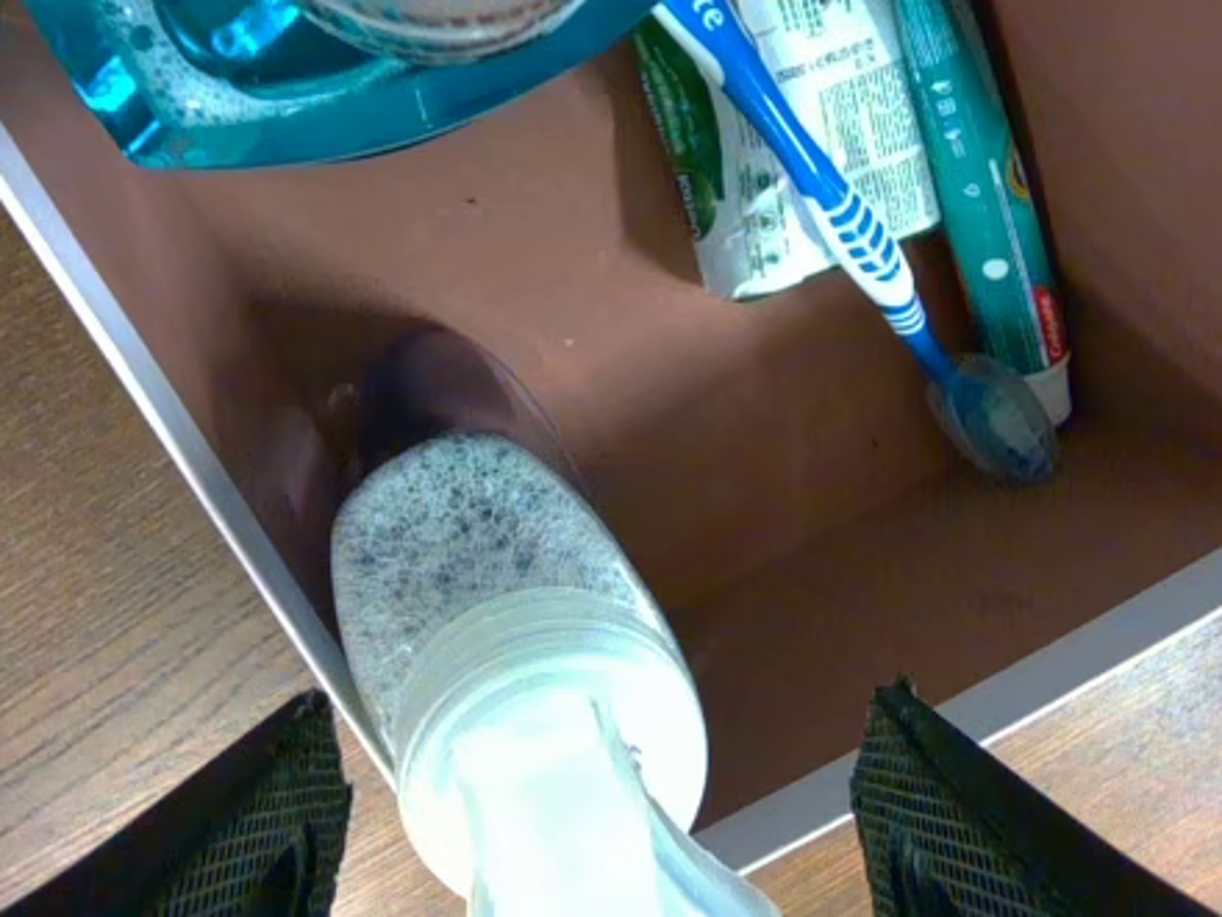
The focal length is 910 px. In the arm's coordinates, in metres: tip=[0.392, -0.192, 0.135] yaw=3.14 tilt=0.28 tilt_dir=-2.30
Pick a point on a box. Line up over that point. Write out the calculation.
Box: at (848, 568)
Where the gripper would land: (502, 411)
Gap right in the picture ≈ 0.093 m
Gap up in the picture ≈ -0.045 m
Picture right, in the arm's axes = (cos(yaw), sin(yaw)) = (cos(3.14), sin(3.14)) = (-1.000, 0.002)
Picture up, in the arm's axes = (-sin(yaw), cos(yaw)) = (-0.002, -1.000)
Move = gap right × picture right + gap up × picture up = 0.093 × (-1.000, 0.002) + (-0.045) × (-0.002, -1.000) = (-0.093, 0.045) m
New position = tip + move = (0.392, -0.192) + (-0.093, 0.045) = (0.299, -0.147) m
Distance to move = √((-0.093)² + 0.045²) = 0.103 m
Lined up already (within 0.02 m)? 0.103 ≥ 0.02, so no
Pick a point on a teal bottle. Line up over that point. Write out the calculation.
Teal bottle: at (237, 31)
Where the gripper would land: (502, 411)
Gap right in the picture ≈ -0.032 m
Gap up in the picture ≈ 0.069 m
Picture right, in the arm's axes = (cos(yaw), sin(yaw)) = (cos(3.14), sin(3.14)) = (-1.000, 0.002)
Picture up, in the arm's axes = (-sin(yaw), cos(yaw)) = (-0.002, -1.000)
Move = gap right × picture right + gap up × picture up = -0.032 × (-1.000, 0.002) + 0.069 × (-0.002, -1.000) = (0.032, -0.069) m
New position = tip + move = (0.392, -0.192) + (0.032, -0.069) = (0.424, -0.261) m
Distance to move = √(0.032² + (-0.069)²) = 0.076 m
Lined up already (within 0.02 m)? 0.076 ≥ 0.02, so no
